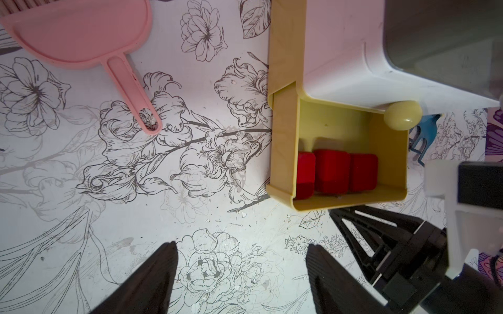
Align with the pink hand brush: left or right? Answer: left
Would the hand remain short of the pink hand brush following a 59 mm forward move along its axis? Answer yes or no. Answer: yes
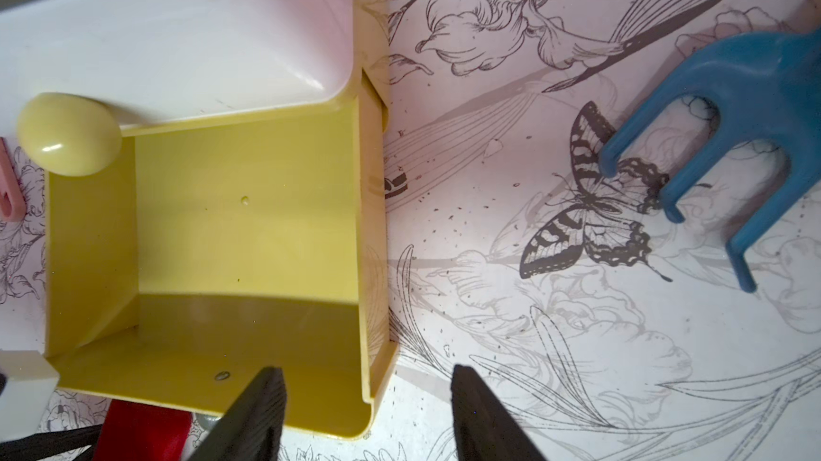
Align with the yellow knob: left or right? Answer: left
Would the hand remain short of the yellow knob following a 80 mm forward move along its axis? Answer yes or no. Answer: no
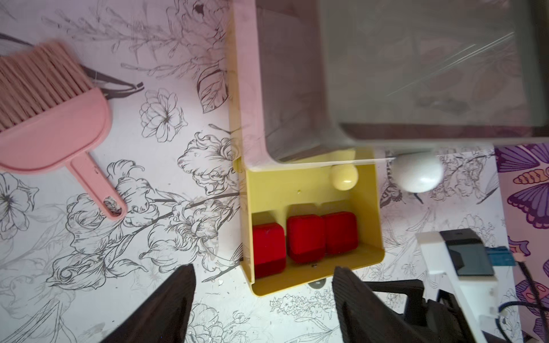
Align with the pink hand brush: left or right? Answer: left
Would the hand remain short of the pink hand brush following a 80 mm forward move along its axis? Answer yes or no. Answer: yes
